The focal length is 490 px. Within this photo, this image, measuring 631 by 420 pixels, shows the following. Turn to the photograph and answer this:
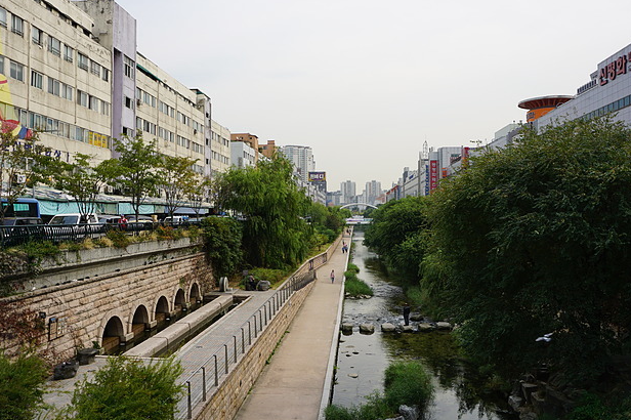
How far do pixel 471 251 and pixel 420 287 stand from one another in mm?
21908

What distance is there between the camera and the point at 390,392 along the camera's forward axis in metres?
18.2

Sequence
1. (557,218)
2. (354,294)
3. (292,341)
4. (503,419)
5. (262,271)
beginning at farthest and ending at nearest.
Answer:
1. (354,294)
2. (262,271)
3. (292,341)
4. (503,419)
5. (557,218)

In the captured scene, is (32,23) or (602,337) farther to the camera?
(32,23)

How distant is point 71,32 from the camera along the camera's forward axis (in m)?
36.3

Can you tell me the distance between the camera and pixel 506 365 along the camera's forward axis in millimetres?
17598

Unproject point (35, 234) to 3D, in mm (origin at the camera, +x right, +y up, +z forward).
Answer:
(-8678, -748, 15352)

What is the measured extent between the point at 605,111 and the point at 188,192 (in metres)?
39.6

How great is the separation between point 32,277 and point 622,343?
58.8ft

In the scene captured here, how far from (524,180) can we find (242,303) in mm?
17672

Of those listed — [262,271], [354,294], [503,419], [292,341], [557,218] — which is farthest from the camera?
[354,294]

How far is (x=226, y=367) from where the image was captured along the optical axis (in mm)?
14964

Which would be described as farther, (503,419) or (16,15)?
(16,15)

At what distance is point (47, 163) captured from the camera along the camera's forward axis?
2327 centimetres

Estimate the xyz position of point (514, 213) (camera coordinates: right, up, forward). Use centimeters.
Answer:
(617, -11, 1507)

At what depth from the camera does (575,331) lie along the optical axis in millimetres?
15204

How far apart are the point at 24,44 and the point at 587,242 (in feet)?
109

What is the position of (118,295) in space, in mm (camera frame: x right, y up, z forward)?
(-8033, -3490, 20135)

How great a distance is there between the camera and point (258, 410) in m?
15.5

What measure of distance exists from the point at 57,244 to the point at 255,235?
863 inches

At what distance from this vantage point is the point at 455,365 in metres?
23.3

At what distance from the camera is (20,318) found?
13.8 metres

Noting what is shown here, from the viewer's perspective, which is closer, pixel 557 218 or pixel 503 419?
pixel 557 218
